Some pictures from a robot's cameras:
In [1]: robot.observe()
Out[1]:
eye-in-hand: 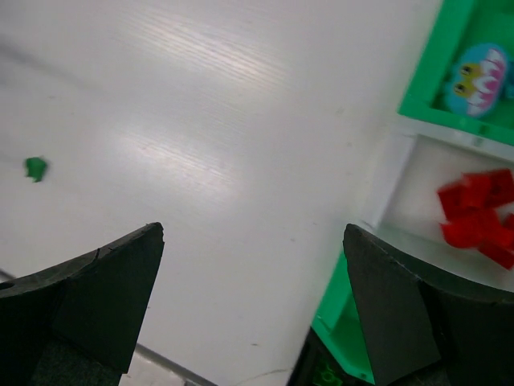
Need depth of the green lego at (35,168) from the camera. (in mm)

about 416 millimetres

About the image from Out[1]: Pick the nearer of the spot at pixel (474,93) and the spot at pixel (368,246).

the spot at pixel (368,246)

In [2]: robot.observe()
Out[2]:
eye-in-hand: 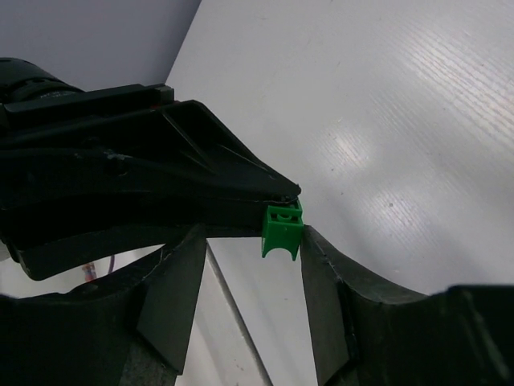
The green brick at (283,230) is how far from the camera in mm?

about 141 millimetres

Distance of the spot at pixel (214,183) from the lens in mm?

about 142 millimetres

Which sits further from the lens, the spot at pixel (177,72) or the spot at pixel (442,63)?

the spot at pixel (177,72)

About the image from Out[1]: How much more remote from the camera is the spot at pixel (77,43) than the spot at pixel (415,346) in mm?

about 298 millimetres

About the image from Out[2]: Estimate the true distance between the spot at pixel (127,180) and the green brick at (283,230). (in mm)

about 70 millimetres

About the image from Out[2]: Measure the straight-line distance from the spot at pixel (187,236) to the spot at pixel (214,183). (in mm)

about 29 millimetres

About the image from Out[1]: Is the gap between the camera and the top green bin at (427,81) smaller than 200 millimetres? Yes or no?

no

